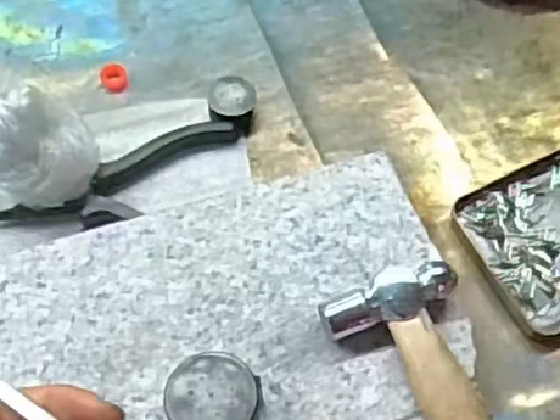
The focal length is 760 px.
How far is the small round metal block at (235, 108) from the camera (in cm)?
47.7
